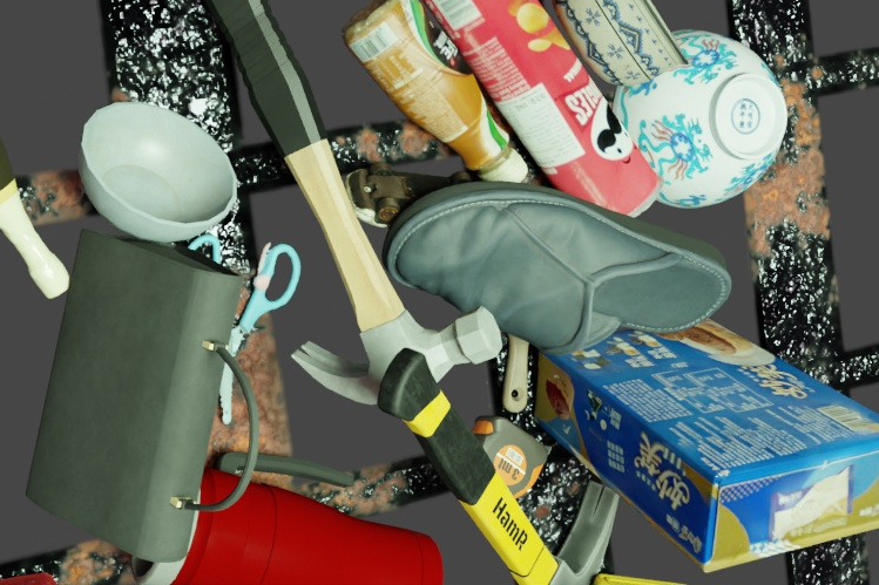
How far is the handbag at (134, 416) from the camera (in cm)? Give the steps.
Edges: (163, 243), (102, 541)
Actual size parallel to the image plane: about 17.9 cm
Size in pixels = sqrt((163 - 102)^2 + (541 - 243)^2) = 304 px
Focal length: about 1080 px
Distance from the camera = focal length * actual size / size in pixels = 1080 * 17.9 / 304 = 63.6 cm
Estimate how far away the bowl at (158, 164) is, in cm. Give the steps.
Edges: (79, 173), (235, 173)
Actual size parallel to the image plane: about 10.1 cm
Size in pixels = 235 - 79 = 156 px
Distance from the camera = focal length * actual size / size in pixels = 1080 * 10.1 / 156 = 69.9 cm
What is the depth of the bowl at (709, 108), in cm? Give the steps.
Edges: (673, 32), (752, 184)
Actual size parallel to the image plane: about 13.3 cm
Size in pixels = sqrt((752 - 673)^2 + (184 - 32)^2) = 171 px
Distance from the camera = focal length * actual size / size in pixels = 1080 * 13.3 / 171 = 84.0 cm
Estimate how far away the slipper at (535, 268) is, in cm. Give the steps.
Edges: (396, 217), (697, 323)
Actual size parallel to the image plane: about 22.3 cm
Size in pixels = sqrt((697 - 396)^2 + (323 - 217)^2) = 319 px
Distance from the camera = focal length * actual size / size in pixels = 1080 * 22.3 / 319 = 75.5 cm
